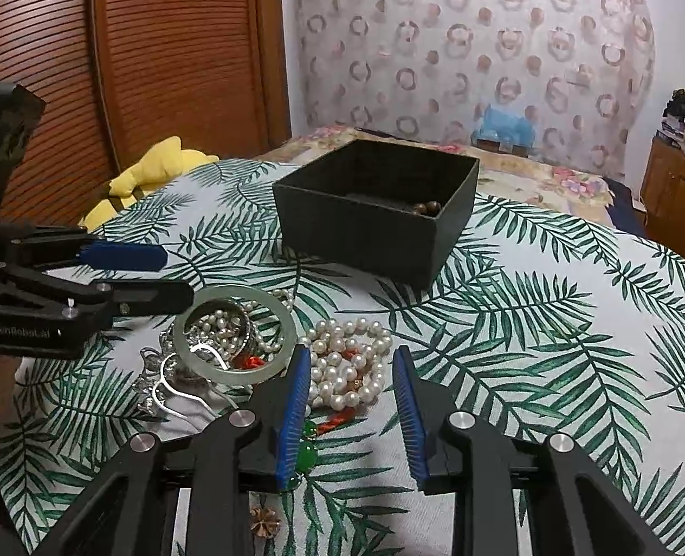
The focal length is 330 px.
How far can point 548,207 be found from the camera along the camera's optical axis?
91.1 centimetres

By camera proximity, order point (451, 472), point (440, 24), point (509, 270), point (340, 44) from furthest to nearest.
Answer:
1. point (340, 44)
2. point (440, 24)
3. point (509, 270)
4. point (451, 472)

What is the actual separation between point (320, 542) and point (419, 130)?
221.1cm

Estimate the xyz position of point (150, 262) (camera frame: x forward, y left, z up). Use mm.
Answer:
(196, 128, 10)

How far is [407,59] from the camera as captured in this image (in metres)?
1.717

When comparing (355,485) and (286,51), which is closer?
(355,485)

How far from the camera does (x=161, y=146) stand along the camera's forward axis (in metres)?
0.670

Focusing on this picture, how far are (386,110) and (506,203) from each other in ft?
6.428

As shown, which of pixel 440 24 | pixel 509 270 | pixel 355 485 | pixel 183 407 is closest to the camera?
pixel 355 485

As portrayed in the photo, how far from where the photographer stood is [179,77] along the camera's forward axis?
88.2 cm

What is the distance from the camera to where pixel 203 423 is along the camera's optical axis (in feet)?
0.507

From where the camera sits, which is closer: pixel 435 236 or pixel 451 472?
pixel 451 472

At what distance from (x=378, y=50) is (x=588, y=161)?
57.94 inches

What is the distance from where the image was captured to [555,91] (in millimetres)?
1423

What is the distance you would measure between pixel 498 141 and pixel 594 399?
1871 millimetres

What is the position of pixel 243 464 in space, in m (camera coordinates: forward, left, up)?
(0.065, 0.023, -0.043)

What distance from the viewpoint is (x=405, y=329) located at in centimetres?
19.9

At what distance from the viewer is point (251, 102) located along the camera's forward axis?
1.239 metres

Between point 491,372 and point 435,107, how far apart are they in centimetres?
207.1

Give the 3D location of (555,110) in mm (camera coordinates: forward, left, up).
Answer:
(1482, -1244, 984)

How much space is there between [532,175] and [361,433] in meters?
1.280

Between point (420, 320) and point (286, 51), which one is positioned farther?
point (286, 51)

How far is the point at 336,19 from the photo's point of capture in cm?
171.5
